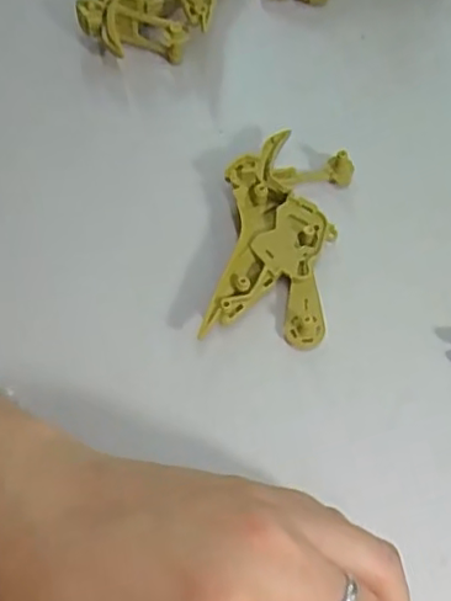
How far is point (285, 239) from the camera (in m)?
0.30
